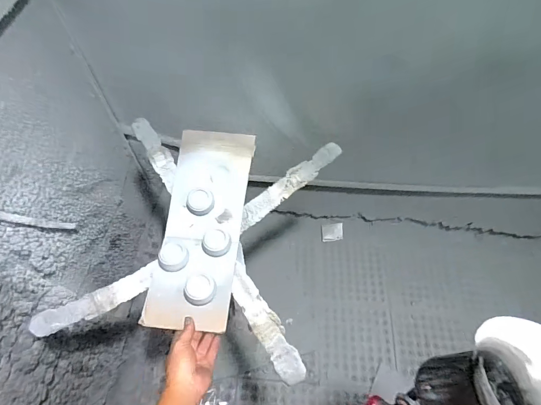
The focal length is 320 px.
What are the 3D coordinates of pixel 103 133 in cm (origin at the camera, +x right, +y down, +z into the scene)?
(-54.0, -22.2, 104.6)

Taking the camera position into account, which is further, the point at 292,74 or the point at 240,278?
the point at 292,74

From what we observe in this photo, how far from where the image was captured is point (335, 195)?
1599 millimetres

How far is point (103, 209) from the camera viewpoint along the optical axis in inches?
41.49

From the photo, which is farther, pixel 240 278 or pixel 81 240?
pixel 81 240

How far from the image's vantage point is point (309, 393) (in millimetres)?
1249

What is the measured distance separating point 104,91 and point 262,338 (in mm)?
924

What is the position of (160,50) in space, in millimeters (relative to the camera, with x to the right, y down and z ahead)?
(-359, -494, 1050)

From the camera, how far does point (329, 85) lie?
3.301ft

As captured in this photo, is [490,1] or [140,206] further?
[140,206]

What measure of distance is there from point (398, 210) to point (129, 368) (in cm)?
133.8

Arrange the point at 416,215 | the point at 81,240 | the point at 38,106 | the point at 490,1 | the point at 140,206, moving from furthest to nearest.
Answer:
the point at 416,215 > the point at 140,206 > the point at 81,240 > the point at 38,106 > the point at 490,1

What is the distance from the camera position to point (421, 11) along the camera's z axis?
0.783m

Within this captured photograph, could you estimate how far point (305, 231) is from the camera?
1.568 meters

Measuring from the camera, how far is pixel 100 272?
3.611ft

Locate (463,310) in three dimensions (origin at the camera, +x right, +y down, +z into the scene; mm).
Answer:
(853, 475, 1422)

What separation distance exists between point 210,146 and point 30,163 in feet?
1.339

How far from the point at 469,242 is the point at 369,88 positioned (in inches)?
41.63

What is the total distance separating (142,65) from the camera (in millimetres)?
1058

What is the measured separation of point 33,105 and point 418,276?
1.527 meters

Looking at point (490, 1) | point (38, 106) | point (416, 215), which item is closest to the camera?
point (490, 1)

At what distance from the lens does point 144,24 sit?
1.007 metres

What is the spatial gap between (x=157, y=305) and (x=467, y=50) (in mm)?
864
